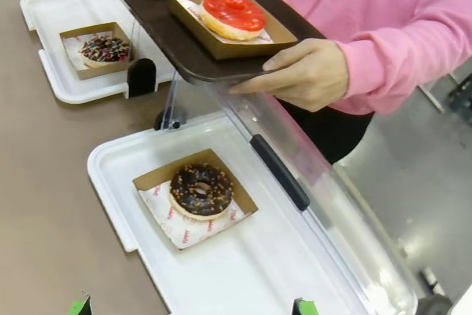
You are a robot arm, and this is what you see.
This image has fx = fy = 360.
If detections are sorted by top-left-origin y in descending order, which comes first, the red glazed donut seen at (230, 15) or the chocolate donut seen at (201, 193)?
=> the chocolate donut
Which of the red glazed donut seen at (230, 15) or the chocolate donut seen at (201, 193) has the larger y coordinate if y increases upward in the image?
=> the red glazed donut
